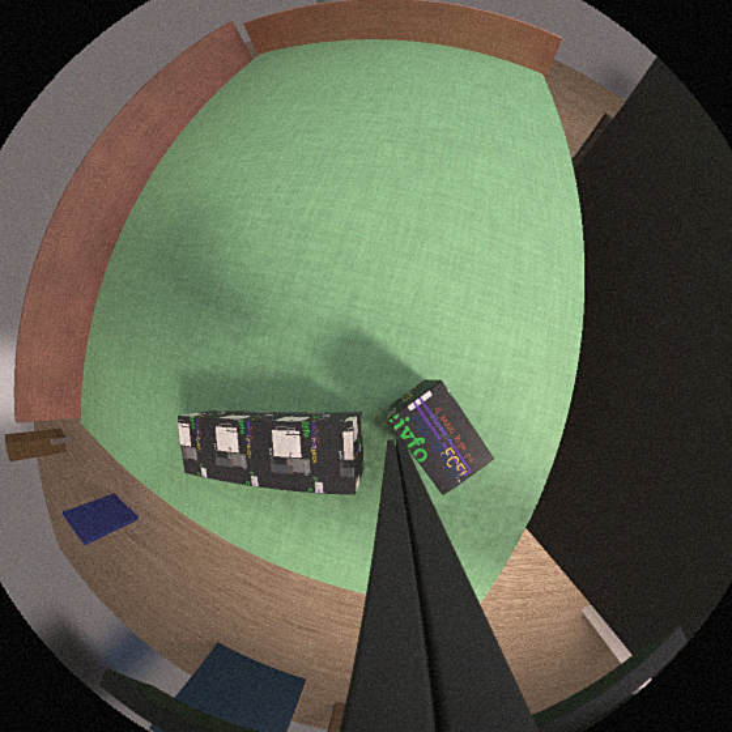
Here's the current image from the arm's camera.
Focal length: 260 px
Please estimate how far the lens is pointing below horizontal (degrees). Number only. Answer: 84
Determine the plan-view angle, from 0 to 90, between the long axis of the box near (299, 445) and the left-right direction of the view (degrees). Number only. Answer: 2
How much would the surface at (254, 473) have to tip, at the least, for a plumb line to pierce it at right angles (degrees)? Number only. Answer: 0
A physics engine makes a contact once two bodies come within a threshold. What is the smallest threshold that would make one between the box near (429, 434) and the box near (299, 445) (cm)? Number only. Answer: 2.6
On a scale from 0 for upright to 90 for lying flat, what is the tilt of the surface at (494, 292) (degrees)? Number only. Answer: 90
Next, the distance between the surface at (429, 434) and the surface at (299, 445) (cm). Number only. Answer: 9.3
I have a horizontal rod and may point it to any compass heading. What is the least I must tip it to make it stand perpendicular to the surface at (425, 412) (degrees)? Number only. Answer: 90
